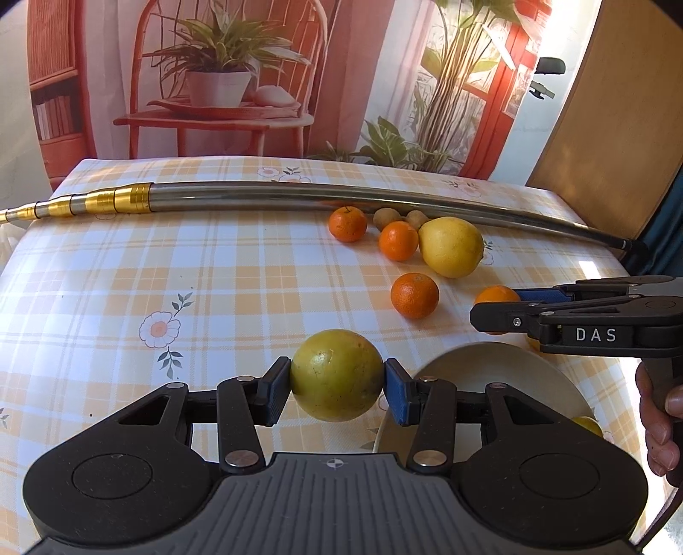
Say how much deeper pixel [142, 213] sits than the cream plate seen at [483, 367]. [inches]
2.5

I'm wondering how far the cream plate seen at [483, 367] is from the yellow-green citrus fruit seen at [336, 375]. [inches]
5.3

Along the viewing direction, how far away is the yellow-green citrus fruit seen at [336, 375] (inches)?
5.0

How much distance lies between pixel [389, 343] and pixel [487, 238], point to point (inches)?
8.5

